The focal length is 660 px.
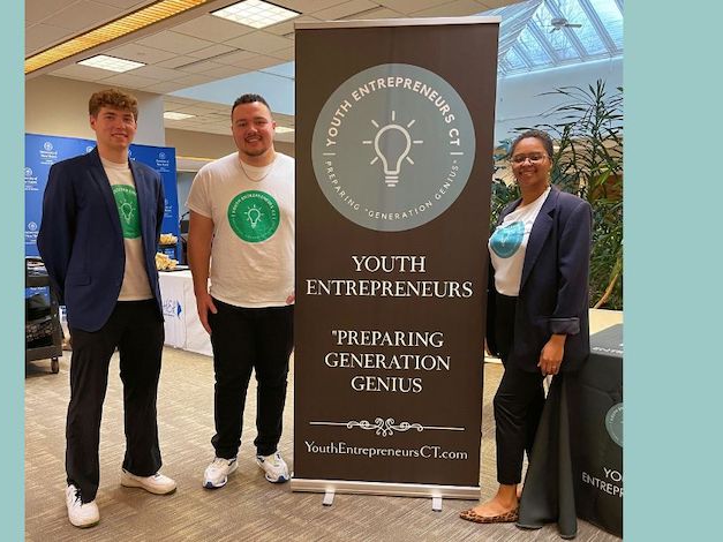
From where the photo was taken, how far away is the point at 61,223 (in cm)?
245

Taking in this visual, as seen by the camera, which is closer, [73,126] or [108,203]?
[108,203]

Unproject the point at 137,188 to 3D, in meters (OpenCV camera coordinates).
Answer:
(-0.89, -0.33, 2.56)

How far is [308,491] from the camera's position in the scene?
282cm

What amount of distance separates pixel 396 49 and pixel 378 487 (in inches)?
71.2

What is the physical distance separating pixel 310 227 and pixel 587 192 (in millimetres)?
2408

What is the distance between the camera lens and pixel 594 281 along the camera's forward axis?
4.34 metres

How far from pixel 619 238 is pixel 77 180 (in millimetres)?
3192

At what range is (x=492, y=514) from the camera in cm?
261

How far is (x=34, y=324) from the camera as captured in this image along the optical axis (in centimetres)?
490

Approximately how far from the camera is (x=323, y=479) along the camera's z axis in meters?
2.82

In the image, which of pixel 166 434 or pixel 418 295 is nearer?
pixel 418 295

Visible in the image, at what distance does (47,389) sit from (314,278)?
278 cm

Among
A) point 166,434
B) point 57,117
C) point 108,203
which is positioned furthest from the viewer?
point 57,117

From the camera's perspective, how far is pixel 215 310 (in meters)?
2.83

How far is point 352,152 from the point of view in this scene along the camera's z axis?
8.73 ft

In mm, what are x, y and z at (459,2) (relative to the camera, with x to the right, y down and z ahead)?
(872, -2390, 5923)

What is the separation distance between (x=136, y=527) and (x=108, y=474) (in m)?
0.61

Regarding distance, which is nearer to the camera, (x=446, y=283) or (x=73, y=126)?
(x=446, y=283)

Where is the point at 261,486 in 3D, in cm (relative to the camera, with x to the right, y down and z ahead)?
(-45, 96, 291)

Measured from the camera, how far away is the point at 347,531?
2.50m

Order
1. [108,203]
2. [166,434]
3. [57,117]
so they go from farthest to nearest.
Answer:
1. [57,117]
2. [166,434]
3. [108,203]

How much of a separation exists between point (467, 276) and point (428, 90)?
2.48ft
